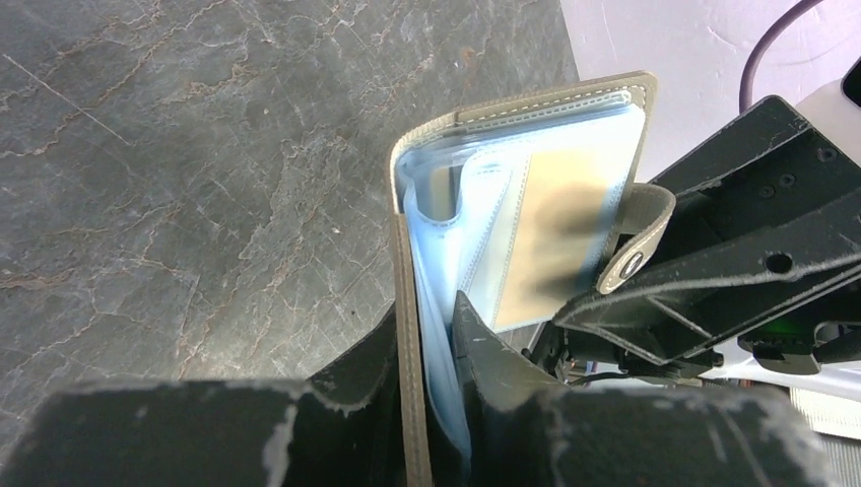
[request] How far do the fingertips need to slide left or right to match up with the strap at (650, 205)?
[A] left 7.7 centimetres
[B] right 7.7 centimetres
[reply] B
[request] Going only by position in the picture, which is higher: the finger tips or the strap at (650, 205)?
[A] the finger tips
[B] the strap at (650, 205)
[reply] B
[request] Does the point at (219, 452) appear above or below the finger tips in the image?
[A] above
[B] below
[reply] B
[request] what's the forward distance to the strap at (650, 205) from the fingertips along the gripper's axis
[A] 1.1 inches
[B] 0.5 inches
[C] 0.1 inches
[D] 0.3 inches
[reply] A
